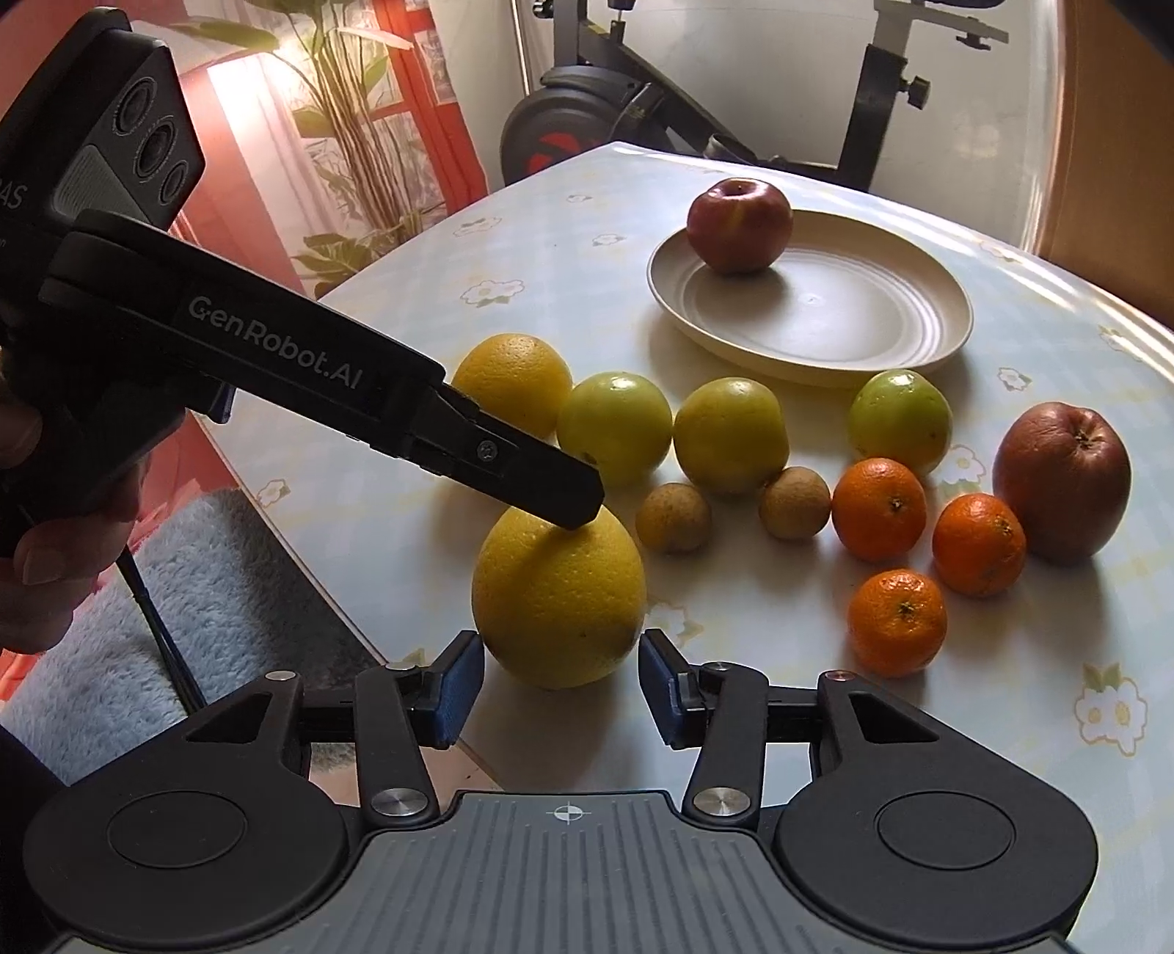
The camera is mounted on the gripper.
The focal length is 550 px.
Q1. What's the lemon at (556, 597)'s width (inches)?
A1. 1.8

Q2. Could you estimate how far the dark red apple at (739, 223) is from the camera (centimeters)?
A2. 27.8

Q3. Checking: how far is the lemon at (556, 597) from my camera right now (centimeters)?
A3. 13.0

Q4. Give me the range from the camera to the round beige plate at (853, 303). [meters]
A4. 0.281

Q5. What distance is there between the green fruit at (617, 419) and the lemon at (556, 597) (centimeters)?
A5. 9.7

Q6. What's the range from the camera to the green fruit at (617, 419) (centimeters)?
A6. 20.6

